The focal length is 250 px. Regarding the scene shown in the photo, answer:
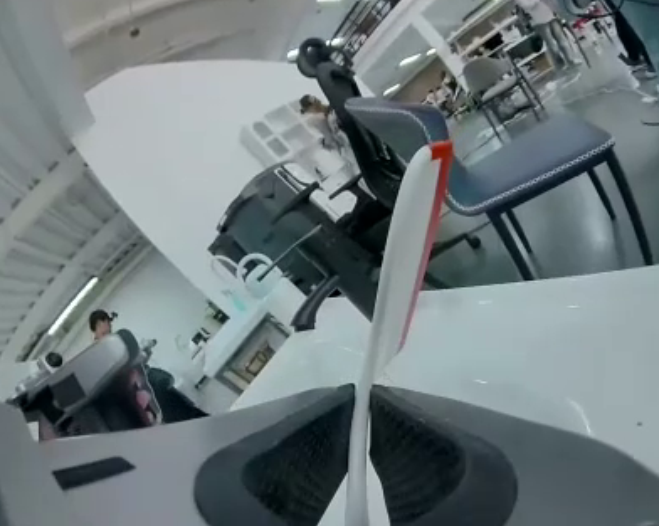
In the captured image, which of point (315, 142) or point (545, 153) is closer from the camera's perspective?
point (545, 153)

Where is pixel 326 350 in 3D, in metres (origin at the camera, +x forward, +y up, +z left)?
(0.476, -0.169, 0.007)

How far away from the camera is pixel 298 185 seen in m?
1.723

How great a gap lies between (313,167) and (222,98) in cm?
142.2

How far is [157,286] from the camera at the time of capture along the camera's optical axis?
398.3 centimetres

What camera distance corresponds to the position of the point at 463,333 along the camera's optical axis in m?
0.248

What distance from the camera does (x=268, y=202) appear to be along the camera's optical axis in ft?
5.157

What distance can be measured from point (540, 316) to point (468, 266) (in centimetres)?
98.0

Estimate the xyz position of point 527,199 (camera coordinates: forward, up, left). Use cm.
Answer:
(45.7, 14.6, -43.8)

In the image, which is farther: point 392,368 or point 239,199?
point 239,199

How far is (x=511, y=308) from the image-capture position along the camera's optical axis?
0.215m

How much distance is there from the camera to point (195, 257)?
194.6 cm

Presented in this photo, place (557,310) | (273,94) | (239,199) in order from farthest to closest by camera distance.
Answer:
(273,94), (239,199), (557,310)

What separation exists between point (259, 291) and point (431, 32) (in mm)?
5463

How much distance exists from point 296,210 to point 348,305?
1.650 feet

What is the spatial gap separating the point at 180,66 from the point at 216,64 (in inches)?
17.97

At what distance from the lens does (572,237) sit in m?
0.671

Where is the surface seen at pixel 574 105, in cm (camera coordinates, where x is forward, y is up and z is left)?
(133.3, 136.5, -200.5)

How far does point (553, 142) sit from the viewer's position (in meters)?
0.461

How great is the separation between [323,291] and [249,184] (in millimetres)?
1521

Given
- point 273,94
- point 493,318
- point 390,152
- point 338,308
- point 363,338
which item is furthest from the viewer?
point 273,94

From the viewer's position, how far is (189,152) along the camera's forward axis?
8.023ft

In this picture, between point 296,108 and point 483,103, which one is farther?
point 296,108
